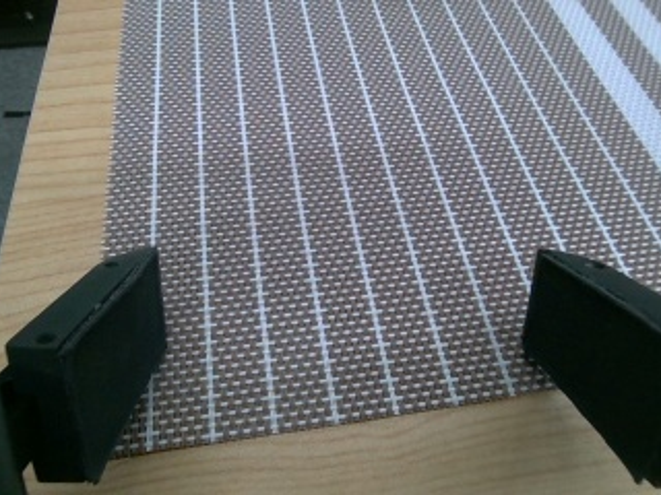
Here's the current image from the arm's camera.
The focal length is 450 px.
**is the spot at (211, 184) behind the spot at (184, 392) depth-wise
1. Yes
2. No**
1

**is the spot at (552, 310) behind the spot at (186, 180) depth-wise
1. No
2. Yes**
1

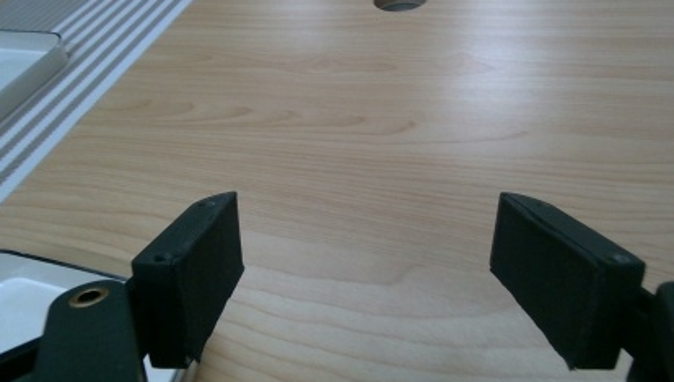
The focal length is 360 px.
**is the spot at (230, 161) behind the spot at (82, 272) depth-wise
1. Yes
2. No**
1

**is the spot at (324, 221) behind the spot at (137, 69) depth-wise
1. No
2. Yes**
1

